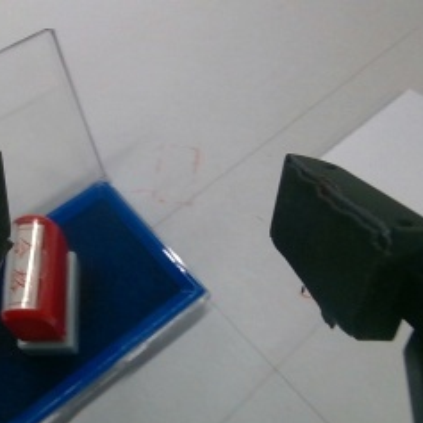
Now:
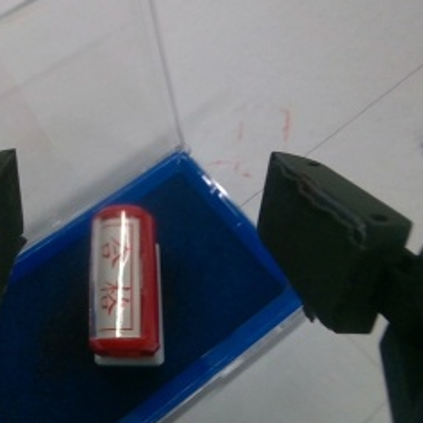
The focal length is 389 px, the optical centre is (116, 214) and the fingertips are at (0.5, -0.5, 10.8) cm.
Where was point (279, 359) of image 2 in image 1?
[180, 349]
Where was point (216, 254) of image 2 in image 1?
[128, 263]
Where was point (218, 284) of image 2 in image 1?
[128, 287]
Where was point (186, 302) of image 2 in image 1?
[101, 301]
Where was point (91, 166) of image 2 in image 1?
[32, 196]
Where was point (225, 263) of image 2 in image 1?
[135, 270]
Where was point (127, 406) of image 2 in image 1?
[47, 386]
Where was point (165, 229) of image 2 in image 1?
[86, 243]
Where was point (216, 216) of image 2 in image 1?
[130, 233]
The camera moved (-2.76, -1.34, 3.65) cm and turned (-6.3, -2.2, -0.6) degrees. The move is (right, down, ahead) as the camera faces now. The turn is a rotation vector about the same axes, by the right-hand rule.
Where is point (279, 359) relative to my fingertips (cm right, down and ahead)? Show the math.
Match in image 1: (180, 349)
Lens distortion: small
Without the rotation = (180, 349) rotated by (6.3, 2.2, 0.6) degrees = (192, 304)
Parallax in x = 192 - 279 = -87 px
Pixels from centre = 192 - 116 = 76 px
Depth = (focal length · move right - pixels from centre · move ahead) / parallax = (389 · (-2.76) - 76 · 3.65) / (-87) = (-1073.64 - 277.4) / (-87) = -1351.04 / (-87) = 15.5 cm
Right of the camera = (x - centre x) · depth / focal length = (279 - 116) · 15.5 / 389 = 6.5 cm
Down from the camera = (y - centre y) · depth / focal length = (359 - 214) · 15.5 / 389 = 5.8 cm
Offset = (right, down, depth) - fingertips = (6.5, 5.8, 15.5) - (0.5, -0.5, 10.8) = (6.0, 6.3, 4.7) cm
Between the fingers? no
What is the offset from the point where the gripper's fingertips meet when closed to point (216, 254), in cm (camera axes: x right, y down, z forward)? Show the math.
Match in image 1: (128, 263)
Lens distortion: small
Without the rotation = (128, 263) rotated by (6.3, 2.2, 0.6) degrees = (143, 220)
Parallax in x = 143 - 216 = -73 px
Pixels from centre = 143 - 116 = 27 px
Depth = (focal length · move right - pixels from centre · move ahead) / parallax = (389 · (-2.76) - 27 · 3.65) / (-73) = (-1073.64 - 98.55) / (-73) = -1172.19 / (-73) = 16.1 cm
Right of the camera = (x - centre x) · depth / focal length = (216 - 116) · 16.1 / 389 = 4.1 cm
Down from the camera = (y - centre y) · depth / focal length = (254 - 214) · 16.1 / 389 = 1.7 cm
Offset = (right, down, depth) - fingertips = (4.1, 1.7, 16.1) - (0.5, -0.5, 10.8) = (3.6, 2.2, 5.3) cm
Between the fingers? no
